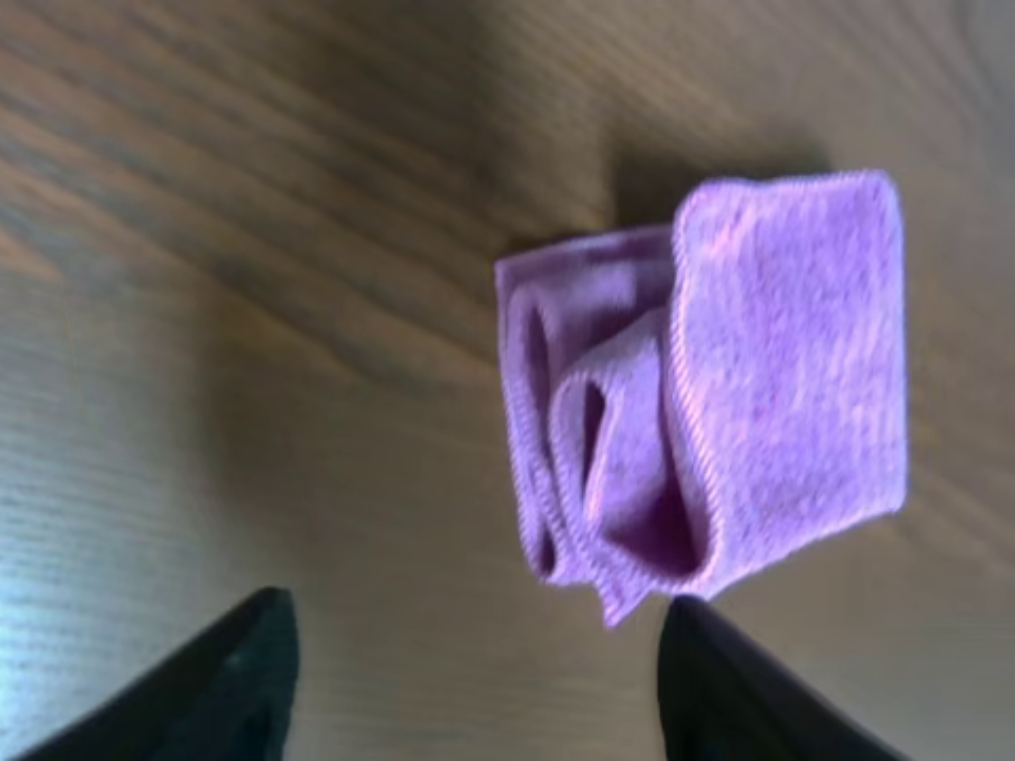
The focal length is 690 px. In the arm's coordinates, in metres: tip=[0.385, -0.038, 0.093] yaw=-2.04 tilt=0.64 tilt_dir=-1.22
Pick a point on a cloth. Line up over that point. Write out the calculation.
Cloth: at (705, 330)
Where the gripper would land: (296, 501)
Gap right in the picture ≈ 0.100 m
Gap up in the picture ≈ 0.048 m
Picture right, in the arm's axes = (cos(yaw), sin(yaw)) = (cos(-2.04), sin(-2.04)) = (-0.452, -0.892)
Picture up, in the arm's axes = (-sin(yaw), cos(yaw)) = (0.892, -0.452)
Move = gap right × picture right + gap up × picture up = 0.100 × (-0.452, -0.892) + 0.048 × (0.892, -0.452) = (-0.002, -0.111) m
New position = tip + move = (0.385, -0.038) + (-0.002, -0.111) = (0.383, -0.149) m
Distance to move = √((-0.002)² + (-0.111)²) = 0.111 m
Lined up before moving (within 0.02 m)? 0.111 ≥ 0.02, so no
